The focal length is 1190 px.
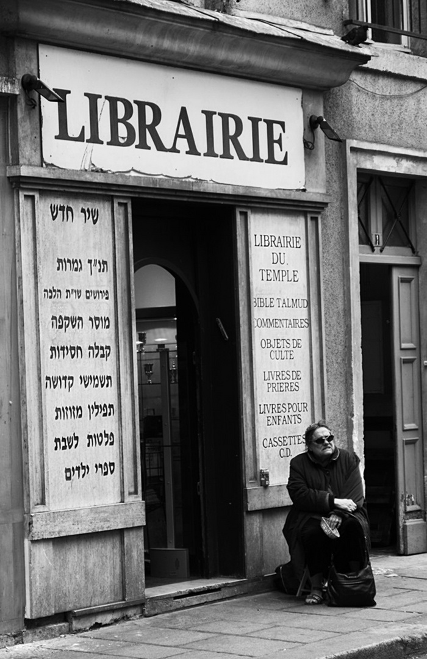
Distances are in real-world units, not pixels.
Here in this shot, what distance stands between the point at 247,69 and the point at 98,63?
1460mm

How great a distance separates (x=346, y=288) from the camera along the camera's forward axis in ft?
33.1

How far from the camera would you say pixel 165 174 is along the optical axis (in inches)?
336

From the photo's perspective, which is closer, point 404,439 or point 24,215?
point 24,215

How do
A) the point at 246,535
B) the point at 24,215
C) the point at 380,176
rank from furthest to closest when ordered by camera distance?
the point at 380,176, the point at 246,535, the point at 24,215

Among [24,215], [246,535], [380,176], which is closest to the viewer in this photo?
[24,215]

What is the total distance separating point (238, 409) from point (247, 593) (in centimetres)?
139

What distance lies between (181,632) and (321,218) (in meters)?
3.81

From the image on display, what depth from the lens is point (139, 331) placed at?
31.3ft

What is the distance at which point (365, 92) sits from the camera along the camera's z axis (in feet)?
34.0

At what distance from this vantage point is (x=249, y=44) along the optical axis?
29.5ft

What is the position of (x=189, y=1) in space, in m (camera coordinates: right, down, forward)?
(-0.18, -2.46, 8.90)

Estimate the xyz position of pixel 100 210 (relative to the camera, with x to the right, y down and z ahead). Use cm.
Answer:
(-77, -82, 817)

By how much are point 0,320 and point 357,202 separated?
411 cm

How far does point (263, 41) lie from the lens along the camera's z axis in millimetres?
9016

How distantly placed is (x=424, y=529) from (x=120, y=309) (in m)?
4.22

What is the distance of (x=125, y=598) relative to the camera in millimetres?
8094

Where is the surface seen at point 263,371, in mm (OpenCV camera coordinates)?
(389, 327, 9289)

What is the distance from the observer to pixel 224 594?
8875mm

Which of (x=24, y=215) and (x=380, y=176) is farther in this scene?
(x=380, y=176)

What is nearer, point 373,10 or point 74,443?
point 74,443

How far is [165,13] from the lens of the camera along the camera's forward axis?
820cm

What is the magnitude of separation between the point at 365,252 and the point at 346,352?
3.43 ft
